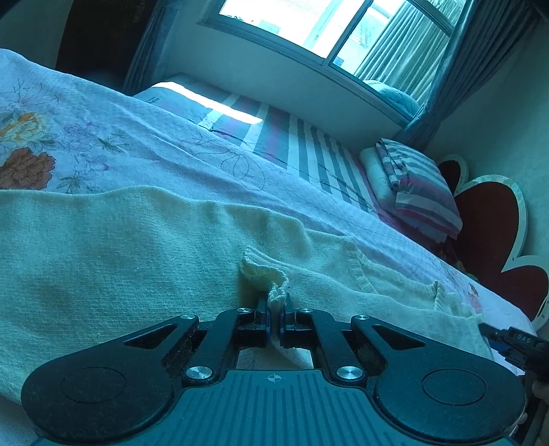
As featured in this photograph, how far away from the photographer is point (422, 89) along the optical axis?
221.8 cm

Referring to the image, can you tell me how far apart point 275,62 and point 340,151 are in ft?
2.393

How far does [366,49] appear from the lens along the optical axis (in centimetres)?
227.4

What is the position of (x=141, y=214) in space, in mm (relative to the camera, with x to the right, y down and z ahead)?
(-82, -14, 145)

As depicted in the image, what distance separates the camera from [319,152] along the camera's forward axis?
1313 millimetres

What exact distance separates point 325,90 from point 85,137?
1669 mm

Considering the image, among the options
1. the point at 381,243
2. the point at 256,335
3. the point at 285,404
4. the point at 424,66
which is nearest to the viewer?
the point at 285,404

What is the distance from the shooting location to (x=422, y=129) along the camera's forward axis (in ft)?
4.906

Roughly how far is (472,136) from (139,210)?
2198mm

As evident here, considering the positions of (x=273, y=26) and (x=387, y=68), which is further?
(x=387, y=68)

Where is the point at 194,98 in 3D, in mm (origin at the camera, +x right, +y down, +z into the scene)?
(-399, -695, 1104)

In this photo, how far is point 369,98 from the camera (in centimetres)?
149.4

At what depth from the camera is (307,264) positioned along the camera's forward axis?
0.630 feet

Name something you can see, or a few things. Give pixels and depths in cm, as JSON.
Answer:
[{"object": "floral bedspread", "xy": [103, 137], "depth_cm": 17.7}, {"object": "headboard", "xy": [487, 233], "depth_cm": 112.4}]

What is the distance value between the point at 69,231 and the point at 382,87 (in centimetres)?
234.0

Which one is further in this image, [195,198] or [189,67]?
[189,67]

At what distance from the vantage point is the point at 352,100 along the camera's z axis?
1507 millimetres

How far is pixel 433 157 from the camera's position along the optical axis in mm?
1653
